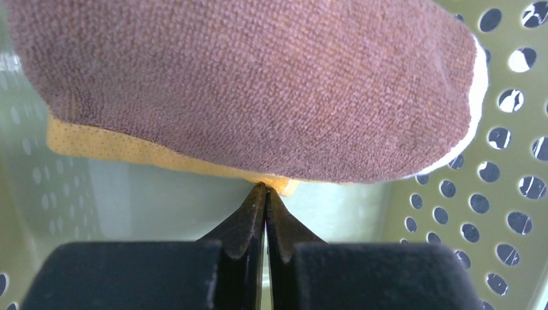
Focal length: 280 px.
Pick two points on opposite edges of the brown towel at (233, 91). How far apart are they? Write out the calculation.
Actual size ≈ 12.4 cm
Edge pixels: (38, 91), (484, 91)
Size in pixels = 484 − 38 = 446 px
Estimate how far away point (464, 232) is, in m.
0.12
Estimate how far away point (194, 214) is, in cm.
14.4
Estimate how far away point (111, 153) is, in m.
0.11
